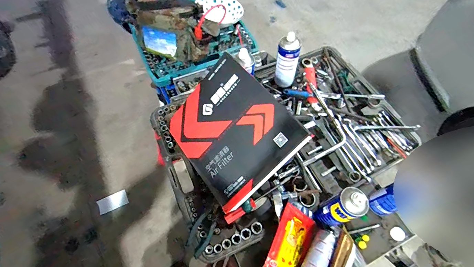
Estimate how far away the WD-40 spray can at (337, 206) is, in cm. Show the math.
Opposite edges: (318, 224), (364, 192)
Real size ≈ 12.9 cm
Apparent size = sqrt((364 - 318)^2 + (224 - 192)^2) = 56 px
Focal length ≈ 240 px
Depth = focal length * real size / apparent size = 240 * 12.9 / 56 = 55.3 cm
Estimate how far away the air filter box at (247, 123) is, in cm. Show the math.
Opposite edges: (190, 92), (271, 176)
Real size ≈ 28.3 cm
Apparent size = sqrt((271 - 190)^2 + (176 - 92)^2) = 117 px
Depth = focal length * real size / apparent size = 240 * 28.3 / 117 = 58.1 cm
